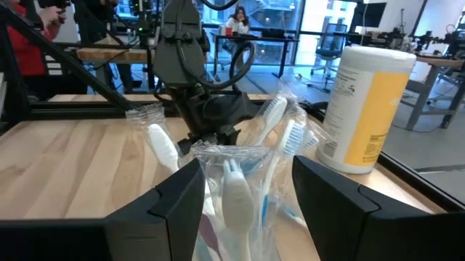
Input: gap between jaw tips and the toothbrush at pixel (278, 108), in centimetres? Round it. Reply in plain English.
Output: Right now, the toothbrush at pixel (278, 108) is 12 centimetres from the gripper tips.
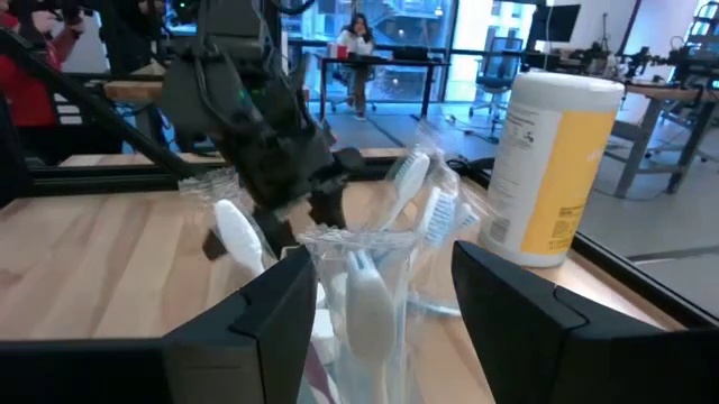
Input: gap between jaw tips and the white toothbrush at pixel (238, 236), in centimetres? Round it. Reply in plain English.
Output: Right now, the white toothbrush at pixel (238, 236) is 8 centimetres from the gripper tips.
